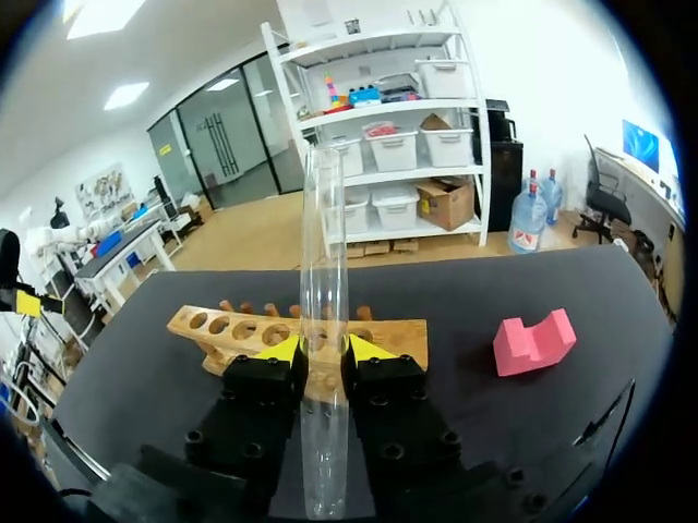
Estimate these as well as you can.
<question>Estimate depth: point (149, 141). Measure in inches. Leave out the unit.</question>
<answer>126.6</answer>
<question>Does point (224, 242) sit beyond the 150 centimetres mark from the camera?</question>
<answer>Yes.</answer>
